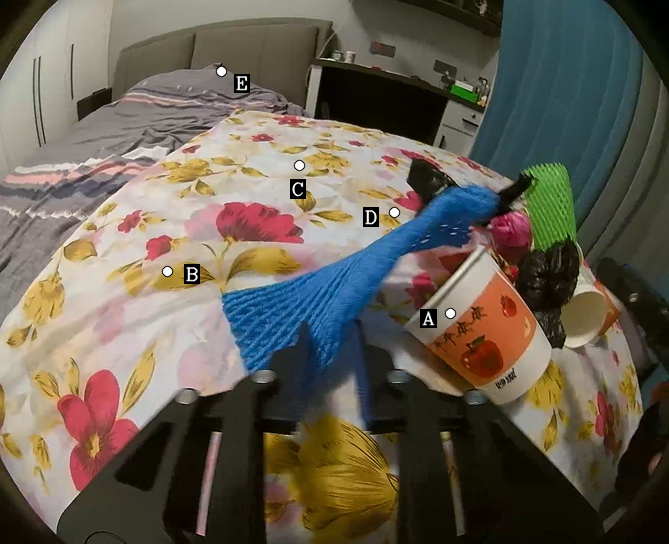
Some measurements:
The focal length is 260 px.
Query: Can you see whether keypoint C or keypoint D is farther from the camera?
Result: Probably keypoint C.
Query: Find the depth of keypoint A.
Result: That's 0.116 m.
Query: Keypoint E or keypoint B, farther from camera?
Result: I'd go with keypoint E.
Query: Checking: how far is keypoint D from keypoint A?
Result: ~0.167 m
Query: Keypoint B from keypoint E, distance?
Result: Roughly 1.563 m in a straight line.
